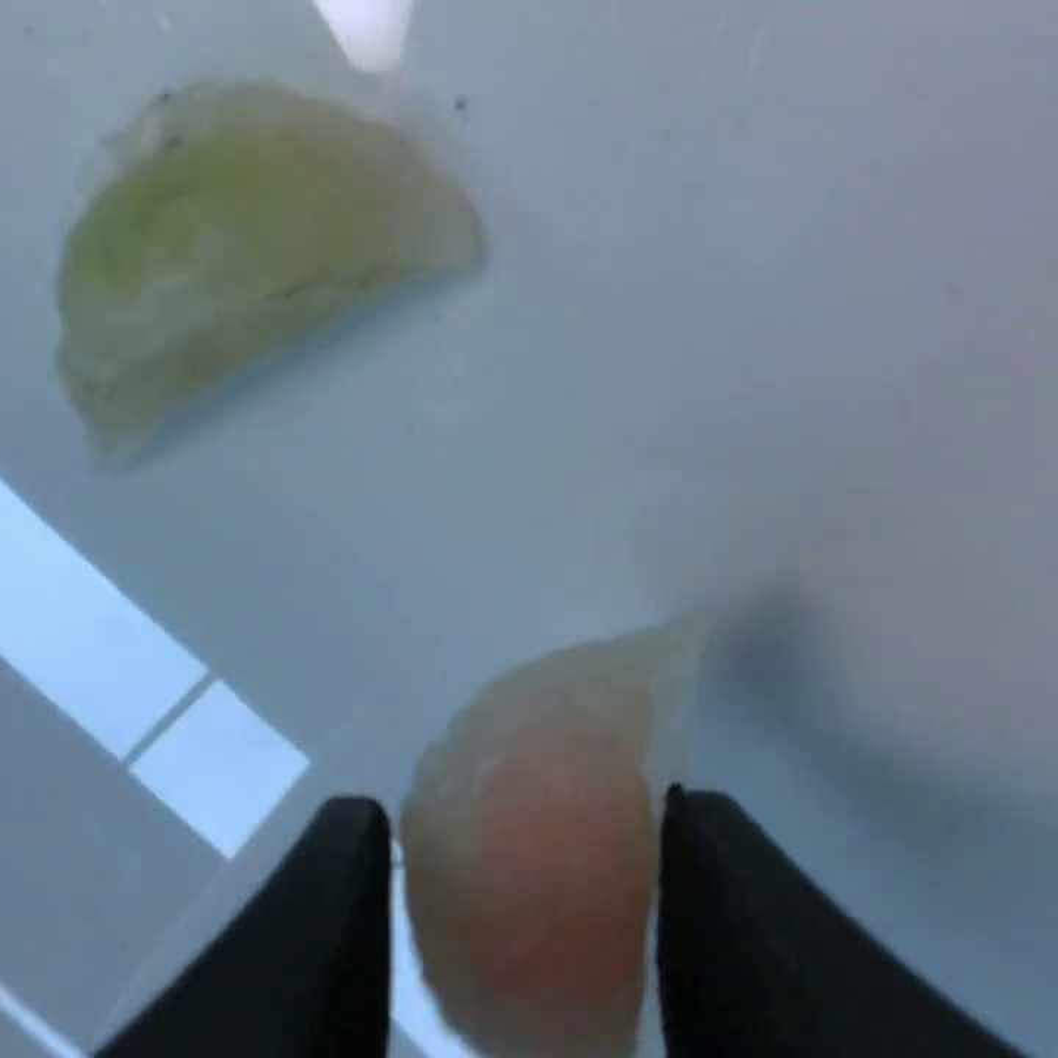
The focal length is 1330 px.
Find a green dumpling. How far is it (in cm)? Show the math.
Location: (240, 252)
Edges: (61, 327), (407, 134)
Size in pixels = sqrt((407 - 61)^2 + (327 - 134)^2) = 396 px
True size ≈ 4.5 cm
Depth = focal length * true size / size in pixels = 1330 * 4.5 / 396 = 15.1 cm
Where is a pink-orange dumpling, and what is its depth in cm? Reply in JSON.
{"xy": [537, 866], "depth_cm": 11.5}
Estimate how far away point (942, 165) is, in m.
0.127
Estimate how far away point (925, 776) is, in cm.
14.5
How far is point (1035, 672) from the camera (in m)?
0.139
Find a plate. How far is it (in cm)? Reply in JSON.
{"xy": [974, 368], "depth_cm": 13.2}
